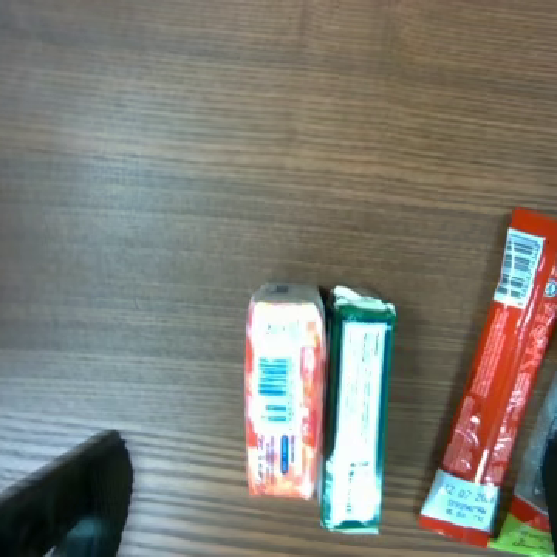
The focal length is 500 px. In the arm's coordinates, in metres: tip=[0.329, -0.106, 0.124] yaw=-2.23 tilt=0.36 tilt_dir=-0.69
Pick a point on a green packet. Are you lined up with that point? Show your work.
Green packet: pixel (361, 319)
Where the gripper would land: (334, 342)
Gap right in the picture ≈ 0.010 m
Gap up in the picture ≈ 0.009 m
Picture right, in the arm's axes = (cos(yaw), sin(yaw)) = (cos(-2.23), sin(-2.23)) = (-0.612, -0.790)
Picture up, in the arm's axes = (-sin(yaw), cos(yaw)) = (0.790, -0.612)
Move = gap right × picture right + gap up × picture up = 0.010 × (-0.612, -0.790) + 0.009 × (0.790, -0.612) = (0.001, -0.013) m
Goal = tip + move = (0.329, -0.106) + (0.001, -0.013) = (0.330, -0.119) m
Distance to move = √(0.001² + (-0.013)²) = 0.013 m
Lined up (within 0.02 m)? 0.013 < 0.02, so yes
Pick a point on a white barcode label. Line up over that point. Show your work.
White barcode label: pixel (522, 249)
Where the gripper would land: (334, 342)
Gap right in the picture ≈ 0.082 m
Gap up in the picture ≈ 0.036 m
Picture right, in the arm's axes = (cos(yaw), sin(yaw)) = (cos(-2.23), sin(-2.23)) = (-0.612, -0.790)
Picture up, in the arm's axes = (-sin(yaw), cos(yaw)) = (0.790, -0.612)
Move = gap right × picture right + gap up × picture up = 0.082 × (-0.612, -0.790) + 0.036 × (0.790, -0.612) = (-0.022, -0.087) m
Goal = tip + move = (0.329, -0.106) + (-0.022, -0.087) = (0.307, -0.193) m
Distance to move = √((-0.022)² + (-0.087)²) = 0.090 m
Lined up before the move (within 0.02 m)? 0.090 ≥ 0.02, so no
